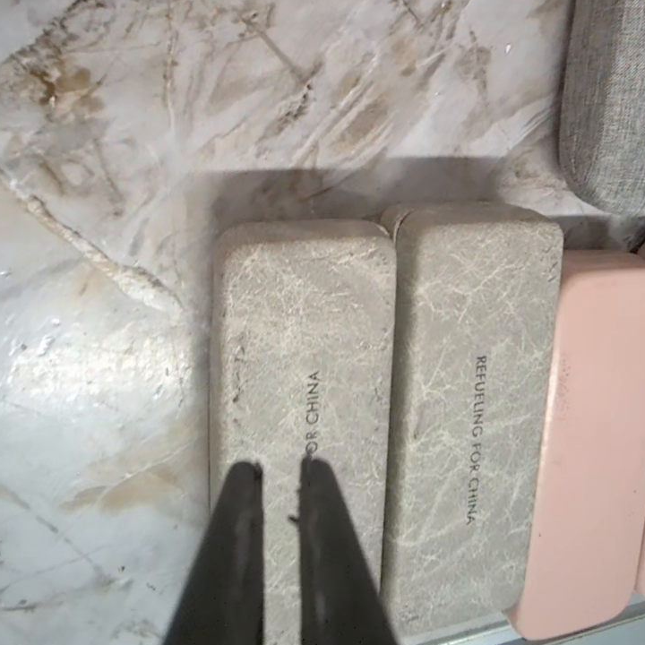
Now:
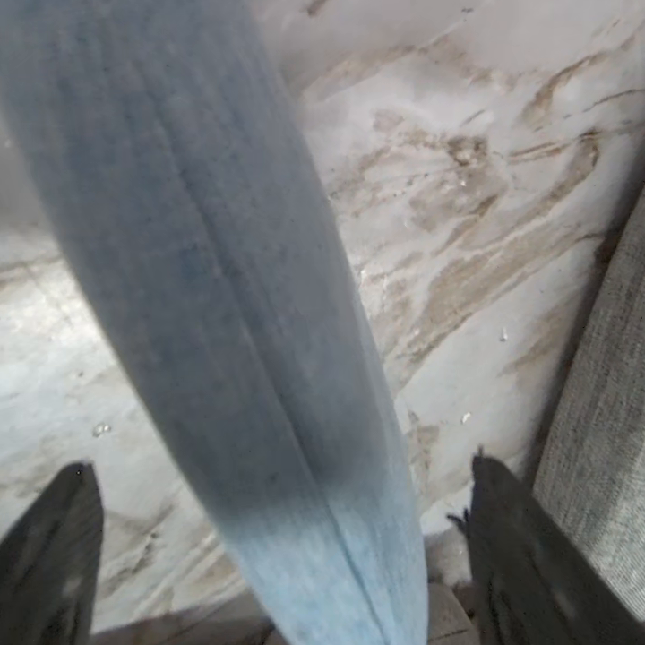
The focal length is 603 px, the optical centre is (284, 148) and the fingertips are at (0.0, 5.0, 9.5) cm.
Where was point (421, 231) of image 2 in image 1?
out of view
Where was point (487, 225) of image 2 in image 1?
out of view
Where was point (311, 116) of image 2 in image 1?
out of view
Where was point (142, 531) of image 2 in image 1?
[302, 80]
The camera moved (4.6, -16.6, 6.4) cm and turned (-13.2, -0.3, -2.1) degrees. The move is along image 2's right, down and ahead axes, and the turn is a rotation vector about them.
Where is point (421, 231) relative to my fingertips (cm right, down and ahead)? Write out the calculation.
Same point in image 1: out of view, so can't triangulate
Depth ≈ 14.6 cm
Right of the camera = (x - centre x) * depth / focal length = (421 - 284) * 14.6 / 603 = 3.3 cm
Down from the camera = (y - centre y) * depth / focal length = (231 - 148) * 14.6 / 603 = 2.0 cm
From the fingertips = (right, down, depth) - fingertips = (3.3, 2.0, 14.6) - (0.0, 5.0, 9.5) = (3.3, -3.0, 5.1) cm
Between the fingers? no
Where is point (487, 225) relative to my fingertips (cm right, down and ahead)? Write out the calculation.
Same point in image 1: out of view, so can't triangulate
Depth ≈ 15.2 cm
Right of the camera = (x - centre x) * depth / focal length = (487 - 284) * 15.2 / 603 = 5.1 cm
Down from the camera = (y - centre y) * depth / focal length = (225 - 148) * 15.2 / 603 = 1.9 cm
From the fingertips = (right, down, depth) - fingertips = (5.1, 1.9, 15.2) - (0.0, 5.0, 9.5) = (5.1, -3.1, 5.7) cm
Between the fingers? no
